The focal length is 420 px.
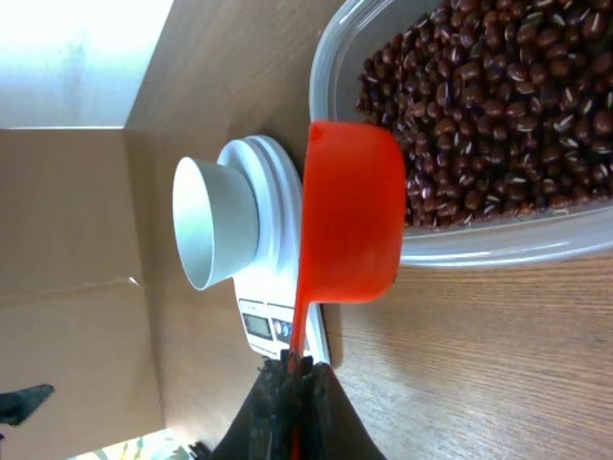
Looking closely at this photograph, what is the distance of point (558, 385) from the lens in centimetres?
19.6

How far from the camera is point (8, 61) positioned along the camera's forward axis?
73.3 cm

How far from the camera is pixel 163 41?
712 mm

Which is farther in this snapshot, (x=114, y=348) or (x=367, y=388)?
(x=114, y=348)

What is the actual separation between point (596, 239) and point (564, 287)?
8.9 centimetres

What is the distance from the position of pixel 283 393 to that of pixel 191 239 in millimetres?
371

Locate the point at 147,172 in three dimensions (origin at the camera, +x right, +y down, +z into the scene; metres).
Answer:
(-0.350, -0.127, 0.922)

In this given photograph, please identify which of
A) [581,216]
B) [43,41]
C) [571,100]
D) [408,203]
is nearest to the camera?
[581,216]

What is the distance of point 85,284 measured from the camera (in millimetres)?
1050

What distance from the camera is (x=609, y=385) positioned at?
17.7cm

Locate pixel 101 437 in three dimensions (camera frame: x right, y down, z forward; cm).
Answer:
(-51.1, 51.5, 103.3)

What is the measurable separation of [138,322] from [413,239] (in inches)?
42.16

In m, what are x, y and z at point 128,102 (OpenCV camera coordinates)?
(-0.422, -0.301, 0.986)

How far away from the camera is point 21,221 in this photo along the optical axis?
1.00 m

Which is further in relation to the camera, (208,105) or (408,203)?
(208,105)

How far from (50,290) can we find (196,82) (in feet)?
2.37

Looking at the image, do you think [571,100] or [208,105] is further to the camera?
[208,105]

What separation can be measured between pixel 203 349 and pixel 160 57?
51.3 cm

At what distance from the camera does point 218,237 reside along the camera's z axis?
13.14 inches

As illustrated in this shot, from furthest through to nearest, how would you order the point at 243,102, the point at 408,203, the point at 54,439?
1. the point at 54,439
2. the point at 243,102
3. the point at 408,203

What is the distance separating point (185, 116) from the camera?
64.8 centimetres

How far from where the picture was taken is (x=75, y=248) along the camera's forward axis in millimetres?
1050

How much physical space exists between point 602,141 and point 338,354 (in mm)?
262
